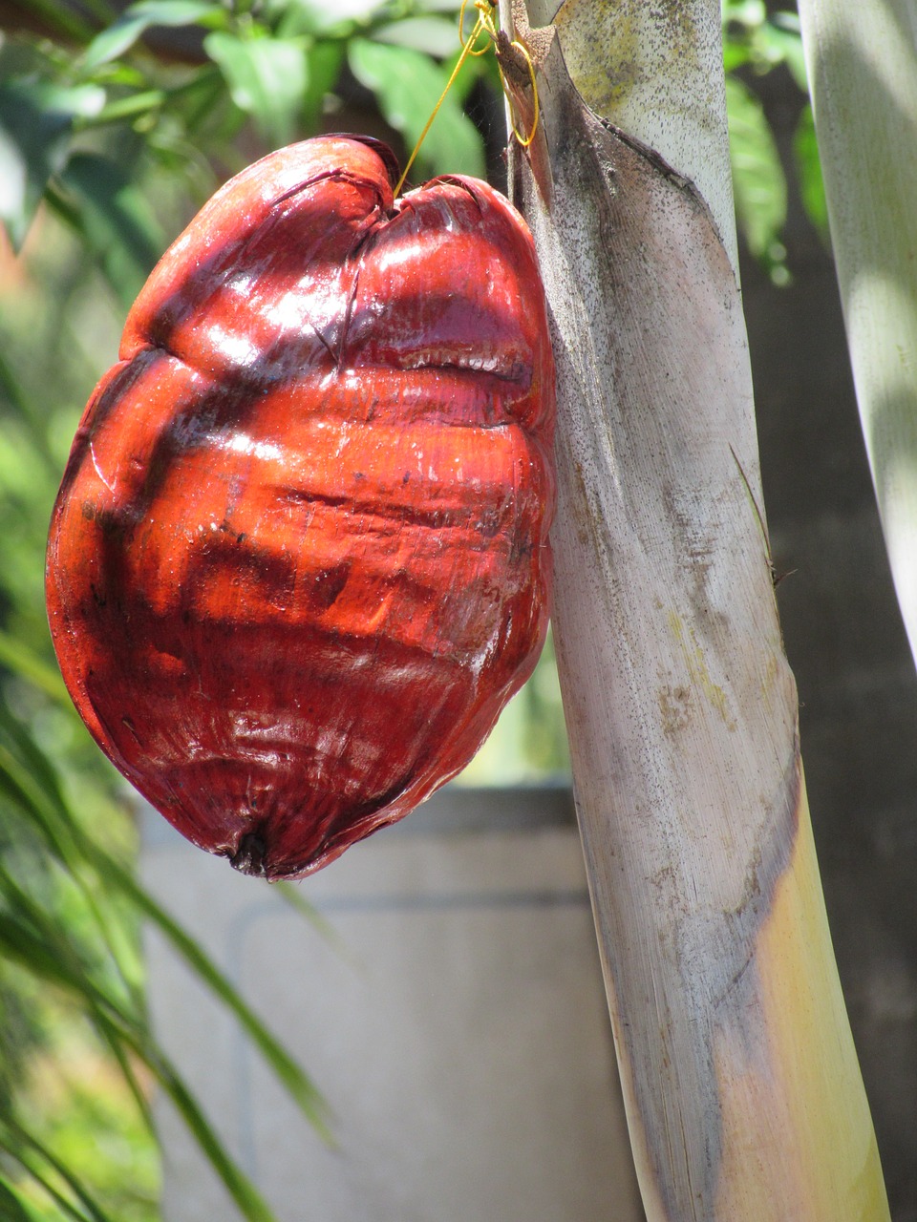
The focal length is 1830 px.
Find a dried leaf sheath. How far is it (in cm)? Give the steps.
Position in the image: (310, 504)
Endpoints: (237, 864), (378, 149)
Span in pixels = sqrt((378 - 237)^2 + (864 - 149)^2) = 729 px
True span: about 28.0 cm
Depth = focal length * true span / span in pixels = 1830 * 28.0 / 729 = 70.3 cm
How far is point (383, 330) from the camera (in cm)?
70.1
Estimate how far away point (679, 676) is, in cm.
74.0
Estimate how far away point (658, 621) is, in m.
0.740
